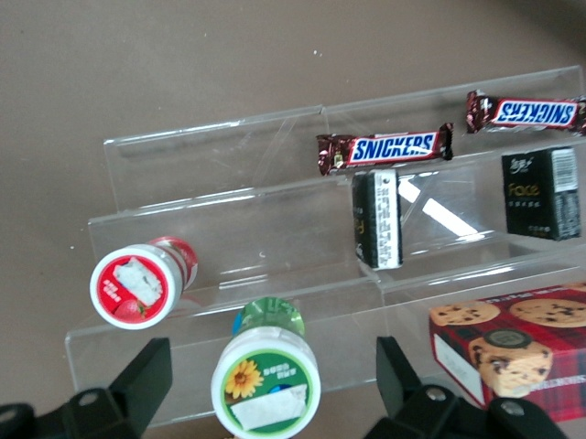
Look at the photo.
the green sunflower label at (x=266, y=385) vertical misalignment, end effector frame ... 3.0cm down
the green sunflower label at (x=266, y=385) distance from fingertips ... 3.4cm
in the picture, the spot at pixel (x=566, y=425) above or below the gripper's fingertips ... below
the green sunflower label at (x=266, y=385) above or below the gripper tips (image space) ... below
